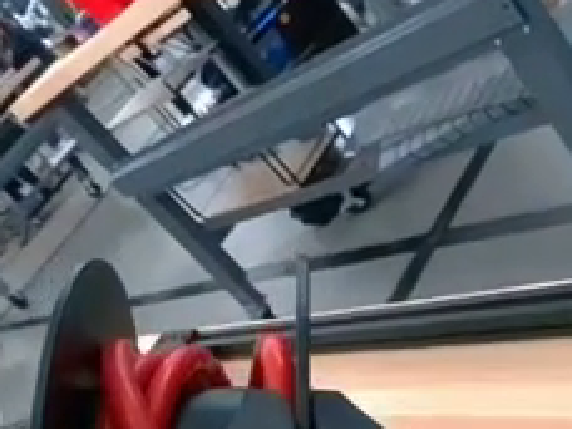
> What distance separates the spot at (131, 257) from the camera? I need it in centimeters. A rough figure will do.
406 cm
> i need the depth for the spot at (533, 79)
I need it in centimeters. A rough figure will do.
132 cm
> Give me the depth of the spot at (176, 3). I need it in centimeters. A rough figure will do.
146 cm
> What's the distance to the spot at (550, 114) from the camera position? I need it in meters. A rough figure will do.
1.35 m
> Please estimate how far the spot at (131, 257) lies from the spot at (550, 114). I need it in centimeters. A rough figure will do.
300 cm
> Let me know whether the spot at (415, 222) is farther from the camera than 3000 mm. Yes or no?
no
